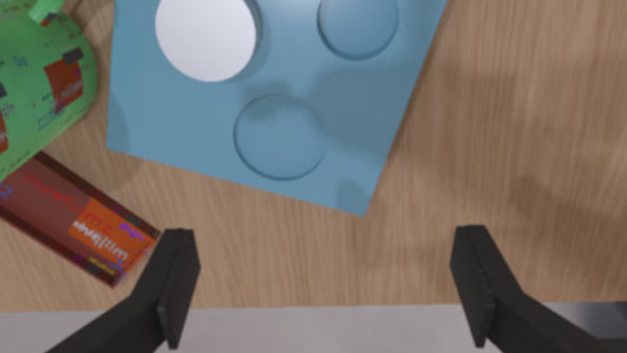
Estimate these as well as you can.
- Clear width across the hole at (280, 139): 0.054 metres
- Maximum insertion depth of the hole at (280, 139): 0.005 metres
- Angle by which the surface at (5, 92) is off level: 89 deg
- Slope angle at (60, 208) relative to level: 0 deg
